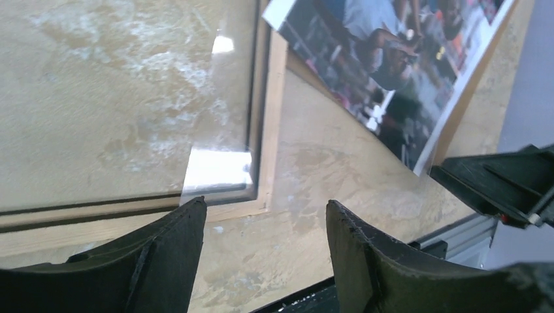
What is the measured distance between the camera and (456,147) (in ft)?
1.404

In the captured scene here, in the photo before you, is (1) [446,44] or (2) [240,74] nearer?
(2) [240,74]

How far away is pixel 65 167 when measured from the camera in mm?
180

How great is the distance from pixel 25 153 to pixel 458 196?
0.425m

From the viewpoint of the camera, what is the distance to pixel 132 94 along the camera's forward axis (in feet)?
0.621

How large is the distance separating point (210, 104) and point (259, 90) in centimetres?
4.1

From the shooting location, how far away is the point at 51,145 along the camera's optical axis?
6.82 inches

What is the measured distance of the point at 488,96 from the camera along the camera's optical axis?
439mm

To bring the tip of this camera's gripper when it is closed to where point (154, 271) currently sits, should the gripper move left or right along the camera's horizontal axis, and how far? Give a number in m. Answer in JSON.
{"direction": "left", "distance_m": 0.031}

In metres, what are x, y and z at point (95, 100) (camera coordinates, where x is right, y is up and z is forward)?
(-0.120, 0.038, 0.179)

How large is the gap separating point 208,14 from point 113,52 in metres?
0.070

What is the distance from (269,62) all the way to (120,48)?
0.331ft

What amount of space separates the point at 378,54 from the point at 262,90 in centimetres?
14.2

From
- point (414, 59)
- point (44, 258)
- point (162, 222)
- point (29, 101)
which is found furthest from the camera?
point (414, 59)

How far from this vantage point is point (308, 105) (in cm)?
26.6

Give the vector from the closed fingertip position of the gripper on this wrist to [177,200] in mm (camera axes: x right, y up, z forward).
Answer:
(-74, -8, 72)

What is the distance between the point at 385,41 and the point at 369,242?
0.264 metres

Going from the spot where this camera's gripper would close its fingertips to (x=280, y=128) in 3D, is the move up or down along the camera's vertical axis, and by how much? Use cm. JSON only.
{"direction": "up", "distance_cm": 5.2}

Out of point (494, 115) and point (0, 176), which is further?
point (494, 115)

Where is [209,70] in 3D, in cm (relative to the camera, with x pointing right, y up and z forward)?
(-5.4, 6.7, 21.1)

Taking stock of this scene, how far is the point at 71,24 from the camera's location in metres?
0.164

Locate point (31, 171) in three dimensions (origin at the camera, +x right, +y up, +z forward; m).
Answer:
(-0.155, -0.008, 0.172)

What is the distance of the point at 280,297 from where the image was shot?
31.5 centimetres

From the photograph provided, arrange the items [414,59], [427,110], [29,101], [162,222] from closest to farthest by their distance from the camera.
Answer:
[162,222] < [29,101] < [414,59] < [427,110]

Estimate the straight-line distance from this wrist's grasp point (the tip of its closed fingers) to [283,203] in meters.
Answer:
0.134

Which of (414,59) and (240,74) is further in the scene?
(414,59)

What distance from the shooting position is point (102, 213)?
0.645 ft
